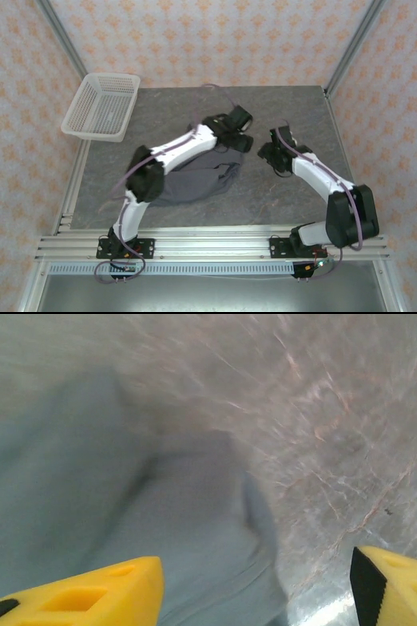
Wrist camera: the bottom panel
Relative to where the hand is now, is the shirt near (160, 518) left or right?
left
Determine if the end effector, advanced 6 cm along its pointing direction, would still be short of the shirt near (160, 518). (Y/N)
Y
